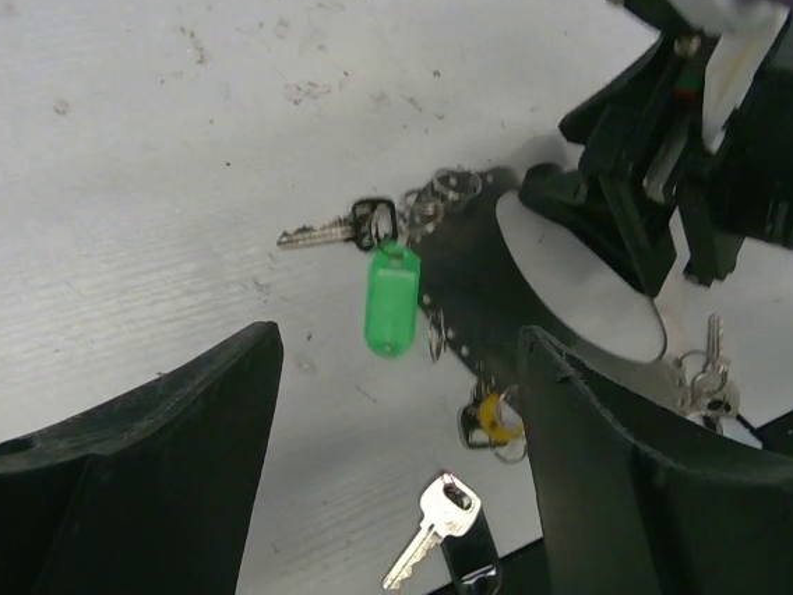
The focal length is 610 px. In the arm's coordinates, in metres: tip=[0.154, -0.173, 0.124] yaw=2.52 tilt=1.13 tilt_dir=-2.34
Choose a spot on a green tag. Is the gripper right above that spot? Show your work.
Green tag: pixel (394, 273)
Where the gripper would land: (326, 363)
Gap right in the image ≈ 0.027 m
Gap up in the image ≈ 0.041 m
Image right, in the arm's axes = (cos(yaw), sin(yaw)) = (cos(2.52), sin(2.52)) = (-0.813, 0.582)
Image up, in the arm's axes = (-sin(yaw), cos(yaw)) = (-0.582, -0.813)
Move = gap right * image right + gap up * image up = 0.027 * (-0.813, 0.582) + 0.041 * (-0.582, -0.813) = (-0.046, -0.018) m
New position = tip + move = (0.154, -0.173) + (-0.046, -0.018) = (0.108, -0.191) m
Length of the move = sqrt((-0.046)^2 + (-0.018)^2) = 0.049 m
Lined up (within 0.02 m)? 0.049 >= 0.02, so no
